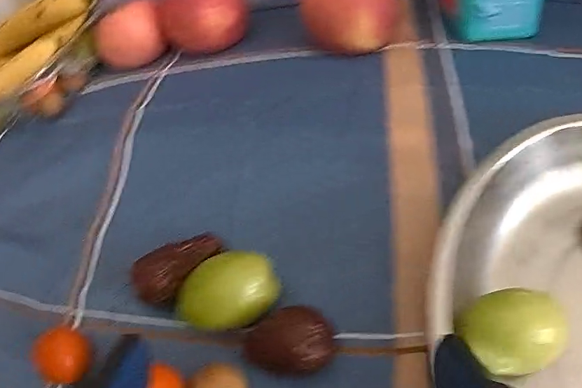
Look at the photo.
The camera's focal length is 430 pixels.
Query: If the brown round fruit at 295,340 is towed to the right on screen, is it being pulled toward the green fruit at 517,331?
Result: yes
Query: If x were measured rightward from the left edge, which of the green fruit at 517,331 and the image centre would have the higher x, the centre or the object?
Result: the object
